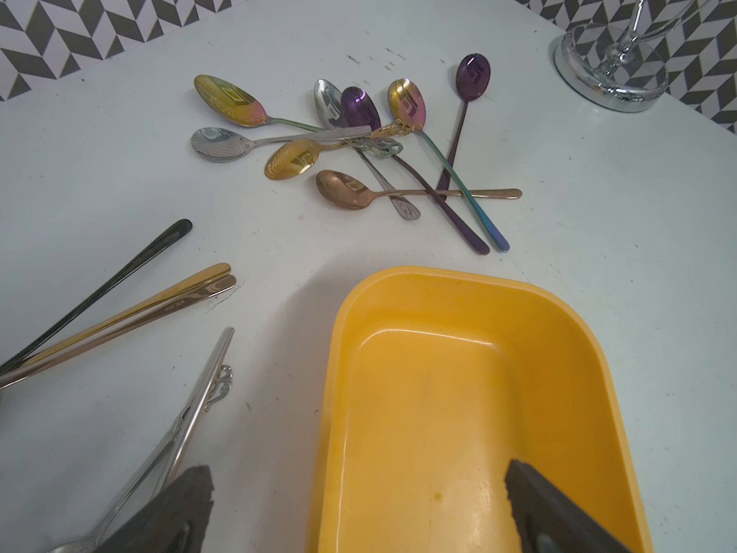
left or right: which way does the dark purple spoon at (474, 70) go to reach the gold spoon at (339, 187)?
Left

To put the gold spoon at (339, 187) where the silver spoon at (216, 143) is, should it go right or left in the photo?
Left

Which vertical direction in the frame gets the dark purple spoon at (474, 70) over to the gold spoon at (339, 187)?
Down

